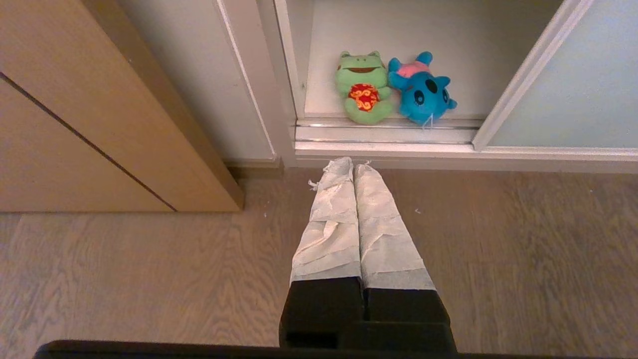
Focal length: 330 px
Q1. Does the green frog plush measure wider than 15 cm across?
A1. No.

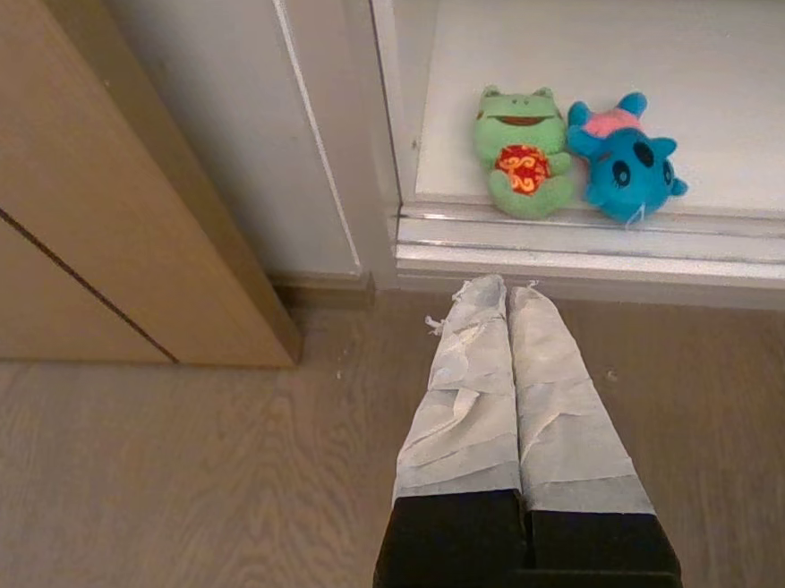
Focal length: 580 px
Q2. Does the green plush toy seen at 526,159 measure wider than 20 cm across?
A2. No.

